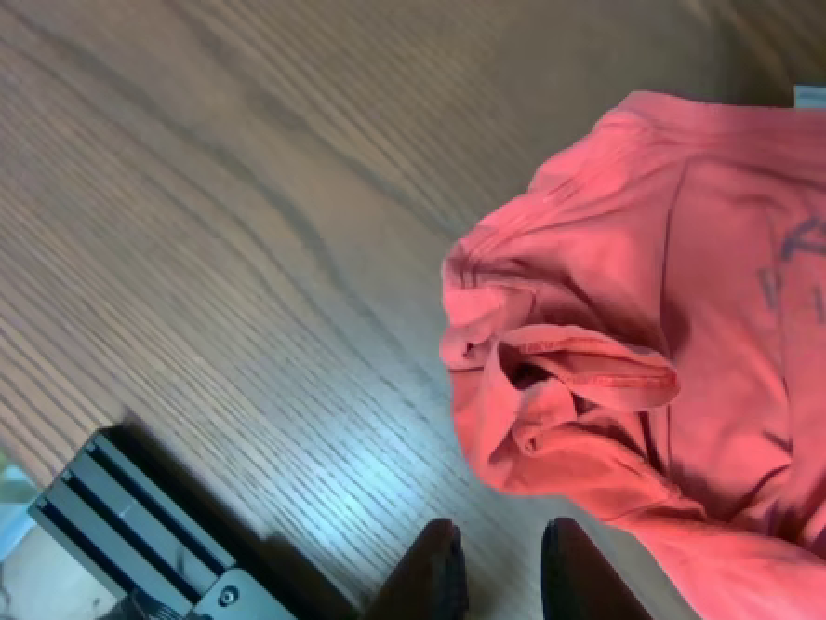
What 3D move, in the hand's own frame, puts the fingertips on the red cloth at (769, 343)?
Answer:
Right by 139 mm, then down by 69 mm, then forward by 210 mm
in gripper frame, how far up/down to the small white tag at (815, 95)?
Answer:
Up by 46 mm
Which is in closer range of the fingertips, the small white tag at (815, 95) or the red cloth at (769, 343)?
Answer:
The red cloth
